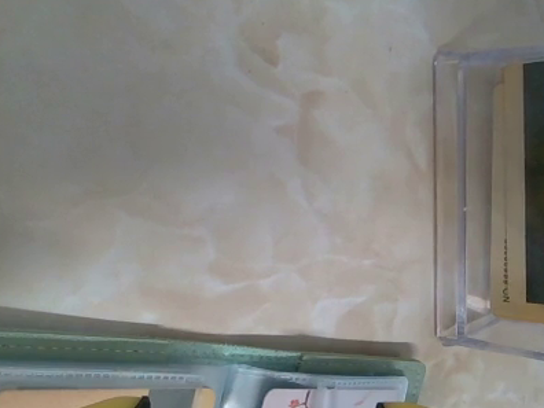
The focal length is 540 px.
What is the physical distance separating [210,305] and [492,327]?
0.13 metres

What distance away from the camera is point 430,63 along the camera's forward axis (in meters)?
0.18

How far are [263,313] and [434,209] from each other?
0.08m

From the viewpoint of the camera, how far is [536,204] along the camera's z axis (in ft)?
0.63

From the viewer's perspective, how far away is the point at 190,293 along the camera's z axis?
0.14m

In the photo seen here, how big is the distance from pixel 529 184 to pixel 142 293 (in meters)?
0.14

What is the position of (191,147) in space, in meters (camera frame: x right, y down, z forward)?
(-0.020, -0.014, 0.138)

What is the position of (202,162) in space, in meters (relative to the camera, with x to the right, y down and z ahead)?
(-0.018, -0.011, 0.140)

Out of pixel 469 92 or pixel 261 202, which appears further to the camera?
pixel 469 92

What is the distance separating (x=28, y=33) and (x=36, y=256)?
0.157 ft

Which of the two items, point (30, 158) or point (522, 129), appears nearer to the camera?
point (30, 158)

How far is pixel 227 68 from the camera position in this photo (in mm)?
141

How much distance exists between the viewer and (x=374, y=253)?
0.588 ft

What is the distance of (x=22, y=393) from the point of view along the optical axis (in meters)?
0.12

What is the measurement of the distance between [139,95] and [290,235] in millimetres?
59

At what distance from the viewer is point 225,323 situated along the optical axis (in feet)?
0.49

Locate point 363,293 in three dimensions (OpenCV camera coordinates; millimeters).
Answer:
(30, 30, 178)

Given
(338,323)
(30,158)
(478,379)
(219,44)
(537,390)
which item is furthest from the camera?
(537,390)

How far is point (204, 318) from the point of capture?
5.71 inches

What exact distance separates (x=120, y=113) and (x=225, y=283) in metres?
0.05

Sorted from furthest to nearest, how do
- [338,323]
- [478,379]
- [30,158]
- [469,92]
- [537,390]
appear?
[537,390] > [478,379] > [469,92] > [338,323] > [30,158]

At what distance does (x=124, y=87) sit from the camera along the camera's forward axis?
0.13 meters

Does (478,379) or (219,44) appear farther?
(478,379)
